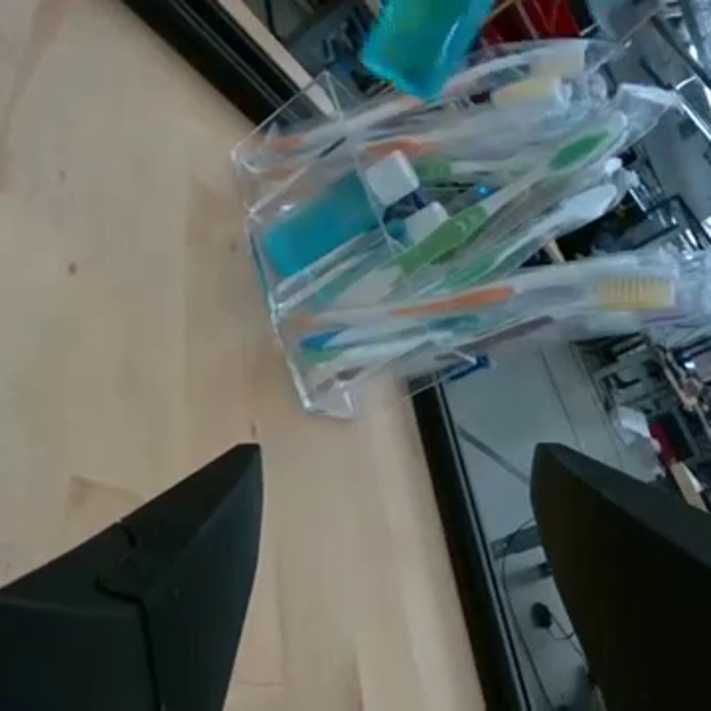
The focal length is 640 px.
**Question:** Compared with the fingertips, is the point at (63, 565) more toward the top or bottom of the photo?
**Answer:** Bottom

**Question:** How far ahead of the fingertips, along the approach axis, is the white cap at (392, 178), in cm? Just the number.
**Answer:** 23.9

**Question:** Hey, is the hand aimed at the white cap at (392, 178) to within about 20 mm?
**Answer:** No

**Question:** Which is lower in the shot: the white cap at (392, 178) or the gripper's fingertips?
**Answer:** The gripper's fingertips

